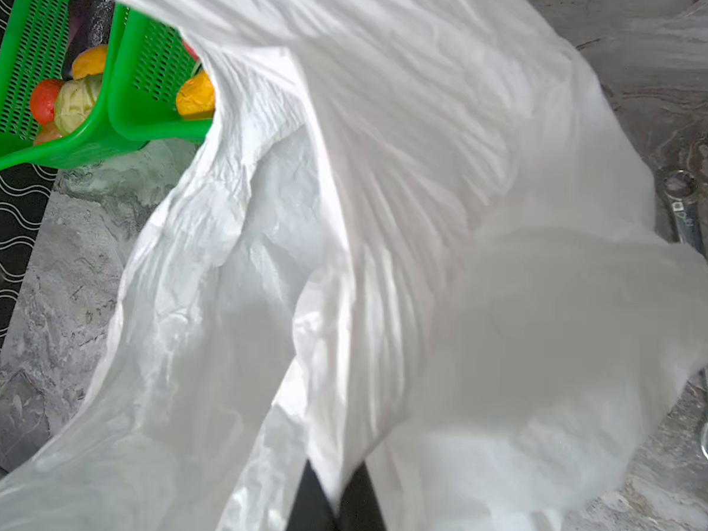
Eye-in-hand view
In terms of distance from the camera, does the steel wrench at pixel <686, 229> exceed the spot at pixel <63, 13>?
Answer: no
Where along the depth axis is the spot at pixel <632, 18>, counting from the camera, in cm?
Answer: roughly 31.6 cm
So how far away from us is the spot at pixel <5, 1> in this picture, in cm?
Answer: roughly 54.7 cm
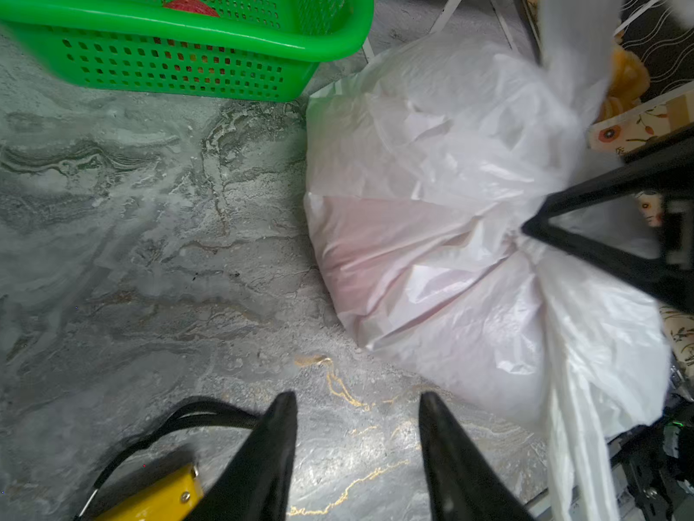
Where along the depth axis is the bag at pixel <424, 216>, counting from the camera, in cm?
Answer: roughly 16.0 cm
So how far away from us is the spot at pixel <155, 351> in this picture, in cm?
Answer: roughly 20.5 cm
